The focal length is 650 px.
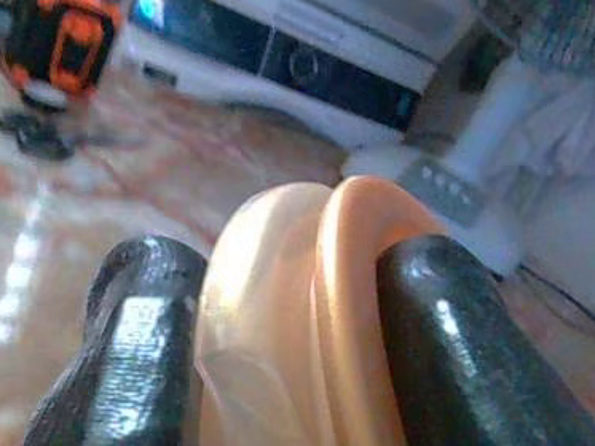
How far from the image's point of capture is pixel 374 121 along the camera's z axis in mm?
1080

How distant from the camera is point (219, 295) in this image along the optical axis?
78 mm

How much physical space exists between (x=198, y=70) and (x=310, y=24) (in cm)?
18.2

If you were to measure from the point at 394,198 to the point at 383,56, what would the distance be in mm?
974

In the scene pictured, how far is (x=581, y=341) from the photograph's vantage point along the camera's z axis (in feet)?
2.248

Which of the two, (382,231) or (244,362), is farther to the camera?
(382,231)

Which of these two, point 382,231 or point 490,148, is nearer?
point 382,231

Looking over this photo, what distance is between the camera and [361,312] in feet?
0.262

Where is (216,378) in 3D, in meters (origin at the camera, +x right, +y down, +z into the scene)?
(-0.009, 0.017, 0.070)

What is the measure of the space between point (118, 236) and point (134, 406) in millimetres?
362

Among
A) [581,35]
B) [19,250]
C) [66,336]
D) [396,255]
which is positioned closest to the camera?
[396,255]

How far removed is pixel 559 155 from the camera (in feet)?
3.121

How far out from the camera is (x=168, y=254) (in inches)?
3.60

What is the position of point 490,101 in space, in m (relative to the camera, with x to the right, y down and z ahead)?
(0.230, -0.146, 0.794)

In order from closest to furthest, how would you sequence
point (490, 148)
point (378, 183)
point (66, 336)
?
point (378, 183) → point (66, 336) → point (490, 148)

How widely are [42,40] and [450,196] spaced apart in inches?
17.61

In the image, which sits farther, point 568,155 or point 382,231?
point 568,155

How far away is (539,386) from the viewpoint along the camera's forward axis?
6.6cm

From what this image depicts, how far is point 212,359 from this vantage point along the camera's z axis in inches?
2.81

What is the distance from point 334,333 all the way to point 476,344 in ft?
0.051

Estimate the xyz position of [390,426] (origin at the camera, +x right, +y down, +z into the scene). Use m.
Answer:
(0.010, 0.022, 0.070)

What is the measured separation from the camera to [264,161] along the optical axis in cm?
68.7
